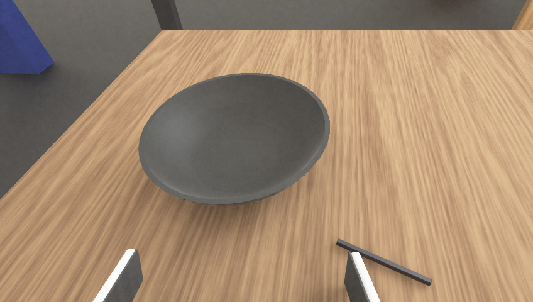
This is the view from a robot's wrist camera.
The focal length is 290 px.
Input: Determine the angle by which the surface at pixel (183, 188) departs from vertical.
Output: Around 39 degrees.
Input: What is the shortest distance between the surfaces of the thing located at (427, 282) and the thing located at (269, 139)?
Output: Around 0.038 metres.
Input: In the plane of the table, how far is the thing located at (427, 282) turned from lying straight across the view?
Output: Around 29 degrees.
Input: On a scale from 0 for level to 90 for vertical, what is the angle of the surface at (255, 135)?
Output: Around 0 degrees.
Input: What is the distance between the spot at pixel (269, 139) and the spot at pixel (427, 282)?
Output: Around 0.127 metres.
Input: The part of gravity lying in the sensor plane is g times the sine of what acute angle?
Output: Around 44 degrees.
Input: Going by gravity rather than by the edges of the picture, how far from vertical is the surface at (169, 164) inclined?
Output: Around 42 degrees.
